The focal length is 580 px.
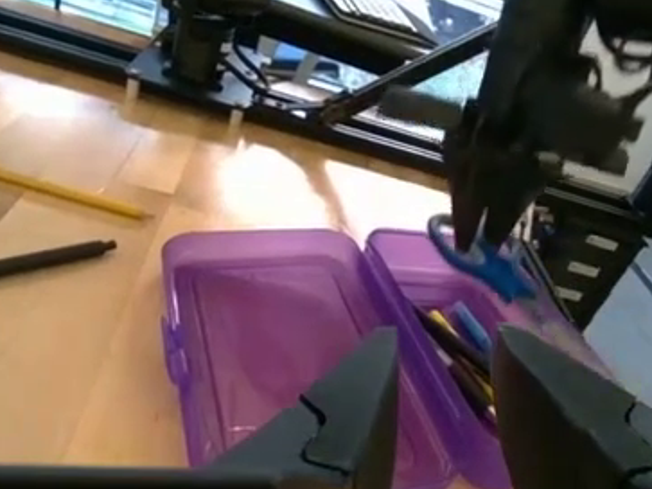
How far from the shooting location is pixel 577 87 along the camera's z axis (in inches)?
13.37

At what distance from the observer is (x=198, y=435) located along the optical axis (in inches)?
11.93

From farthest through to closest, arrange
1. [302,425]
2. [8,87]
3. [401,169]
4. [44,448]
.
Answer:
[401,169] → [8,87] → [44,448] → [302,425]

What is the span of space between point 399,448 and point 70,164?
0.337 m

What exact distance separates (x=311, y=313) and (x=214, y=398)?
108 mm

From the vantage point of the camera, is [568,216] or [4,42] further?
[568,216]

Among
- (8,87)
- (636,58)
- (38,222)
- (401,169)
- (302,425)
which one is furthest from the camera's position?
(401,169)

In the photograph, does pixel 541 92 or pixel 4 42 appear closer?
pixel 541 92

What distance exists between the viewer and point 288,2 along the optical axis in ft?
2.815

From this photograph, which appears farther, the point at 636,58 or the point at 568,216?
the point at 568,216

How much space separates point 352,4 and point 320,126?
370 mm

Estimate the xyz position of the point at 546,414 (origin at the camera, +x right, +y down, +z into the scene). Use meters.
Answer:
(0.028, 0.022, 0.072)

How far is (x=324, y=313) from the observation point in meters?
0.420

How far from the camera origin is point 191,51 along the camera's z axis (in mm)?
621

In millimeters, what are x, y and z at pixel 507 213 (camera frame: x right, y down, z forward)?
(123, -21, 385)

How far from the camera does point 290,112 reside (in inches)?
25.72

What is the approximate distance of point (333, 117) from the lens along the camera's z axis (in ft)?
2.175

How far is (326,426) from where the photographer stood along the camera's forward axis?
6.7 cm

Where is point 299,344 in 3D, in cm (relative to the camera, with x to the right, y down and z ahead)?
(-1.7, 6.5, 38.5)

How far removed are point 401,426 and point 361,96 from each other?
16.45 inches

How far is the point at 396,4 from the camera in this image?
105.1 centimetres

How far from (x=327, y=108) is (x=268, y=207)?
0.632ft

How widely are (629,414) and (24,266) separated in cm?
36.6
